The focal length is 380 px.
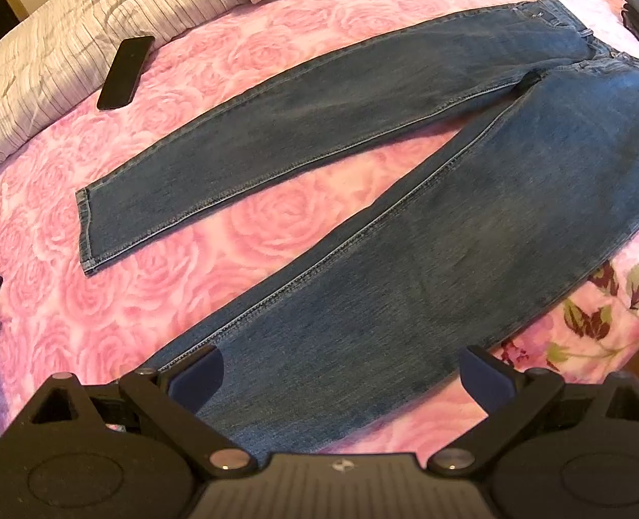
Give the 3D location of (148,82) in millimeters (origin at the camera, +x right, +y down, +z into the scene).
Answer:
(-312, -316, 584)

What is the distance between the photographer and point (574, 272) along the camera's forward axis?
322 mm

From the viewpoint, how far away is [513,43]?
18.84 inches

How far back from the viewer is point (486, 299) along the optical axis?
0.330 meters

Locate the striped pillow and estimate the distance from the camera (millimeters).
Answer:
[43, 73], 518 millimeters

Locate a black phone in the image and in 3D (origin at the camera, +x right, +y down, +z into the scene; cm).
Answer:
(126,72), at (-35.6, -33.7, 57.0)

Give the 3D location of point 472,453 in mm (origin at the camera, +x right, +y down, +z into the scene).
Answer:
(28, 36, 60)

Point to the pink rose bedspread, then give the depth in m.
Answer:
(258, 217), 0.417 m

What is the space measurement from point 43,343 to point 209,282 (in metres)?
0.265

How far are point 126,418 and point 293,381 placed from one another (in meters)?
0.255

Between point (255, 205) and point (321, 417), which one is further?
point (255, 205)

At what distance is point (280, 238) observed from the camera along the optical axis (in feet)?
1.313

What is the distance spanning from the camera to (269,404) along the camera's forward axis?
0.322 m

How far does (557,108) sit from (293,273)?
1.289ft

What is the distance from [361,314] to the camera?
13.59 inches

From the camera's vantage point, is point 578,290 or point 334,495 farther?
point 578,290

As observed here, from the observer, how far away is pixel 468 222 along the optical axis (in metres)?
0.366

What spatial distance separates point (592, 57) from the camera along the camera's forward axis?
45.1 centimetres

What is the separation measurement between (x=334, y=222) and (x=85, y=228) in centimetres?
35.0

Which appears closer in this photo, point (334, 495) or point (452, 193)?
point (334, 495)
